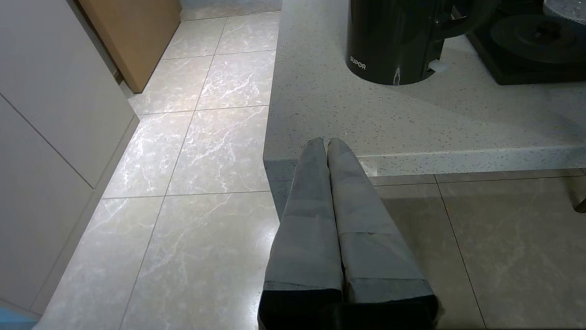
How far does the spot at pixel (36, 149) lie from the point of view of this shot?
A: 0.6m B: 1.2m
B
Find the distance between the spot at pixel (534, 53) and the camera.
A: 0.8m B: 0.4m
B
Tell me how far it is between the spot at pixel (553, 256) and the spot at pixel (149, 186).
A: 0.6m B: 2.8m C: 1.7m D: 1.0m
C
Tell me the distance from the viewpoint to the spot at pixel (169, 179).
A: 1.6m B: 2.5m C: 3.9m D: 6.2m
A
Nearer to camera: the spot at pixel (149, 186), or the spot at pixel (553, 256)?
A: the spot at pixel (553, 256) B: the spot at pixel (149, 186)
A
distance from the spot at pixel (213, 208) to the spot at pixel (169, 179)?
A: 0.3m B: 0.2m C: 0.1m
A
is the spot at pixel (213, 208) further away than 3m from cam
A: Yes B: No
B
